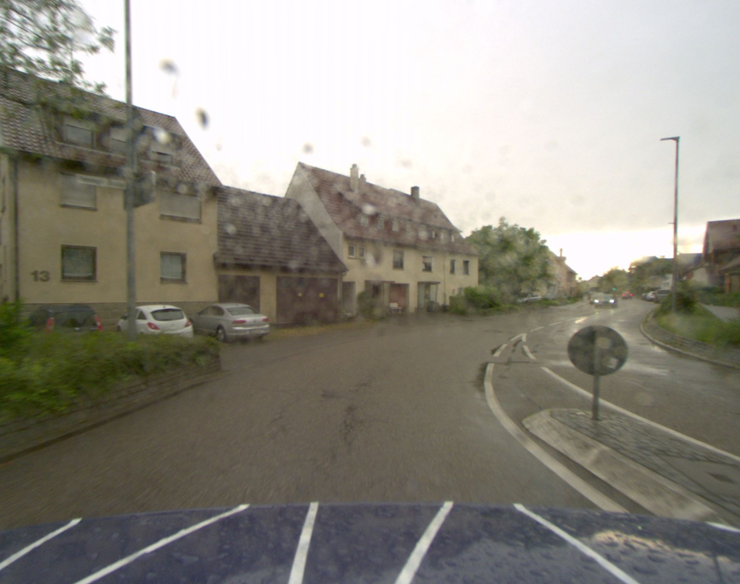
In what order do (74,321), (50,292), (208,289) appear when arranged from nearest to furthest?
(74,321) → (50,292) → (208,289)

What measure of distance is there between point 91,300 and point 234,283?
255 inches

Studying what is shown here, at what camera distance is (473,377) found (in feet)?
29.7

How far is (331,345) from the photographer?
1331 centimetres

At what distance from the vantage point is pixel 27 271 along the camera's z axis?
42.2ft

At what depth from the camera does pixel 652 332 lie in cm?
1889

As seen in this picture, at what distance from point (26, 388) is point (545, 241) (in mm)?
47482

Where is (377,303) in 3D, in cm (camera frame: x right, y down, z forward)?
(37, 84, 2825)

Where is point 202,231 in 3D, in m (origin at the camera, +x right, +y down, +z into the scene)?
(-7.97, -2.85, 17.98)

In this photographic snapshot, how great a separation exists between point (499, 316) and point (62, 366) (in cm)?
3025

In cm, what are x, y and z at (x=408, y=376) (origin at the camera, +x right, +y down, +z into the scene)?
(79, 185, 884)

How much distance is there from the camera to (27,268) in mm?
12874

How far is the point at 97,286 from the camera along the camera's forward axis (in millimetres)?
14578

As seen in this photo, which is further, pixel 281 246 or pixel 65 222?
pixel 281 246

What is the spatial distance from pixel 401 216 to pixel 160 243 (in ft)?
63.4

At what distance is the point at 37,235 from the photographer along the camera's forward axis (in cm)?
1312

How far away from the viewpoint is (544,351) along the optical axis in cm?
1395

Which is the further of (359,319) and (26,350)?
(359,319)

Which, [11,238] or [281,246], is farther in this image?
[281,246]

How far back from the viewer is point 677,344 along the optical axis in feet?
47.2

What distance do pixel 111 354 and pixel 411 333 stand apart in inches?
544

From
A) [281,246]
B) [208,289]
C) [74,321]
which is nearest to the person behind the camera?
[74,321]

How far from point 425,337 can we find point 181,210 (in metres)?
12.2
